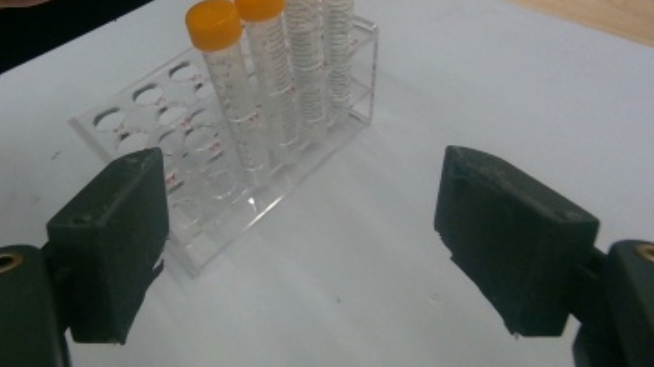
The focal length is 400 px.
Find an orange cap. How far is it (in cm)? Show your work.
Location: (213, 26)
Endpoints: (189, 32), (237, 16)
Apparent size = sqrt((237 - 189)**2 + (32 - 16)**2) = 51 px
Actual size ~ 1.9 cm
Depth = focal length * actual size / apparent size = 400 * 1.9 / 51 = 14.9 cm
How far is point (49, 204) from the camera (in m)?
0.265
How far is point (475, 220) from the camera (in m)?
0.084
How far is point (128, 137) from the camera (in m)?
0.198
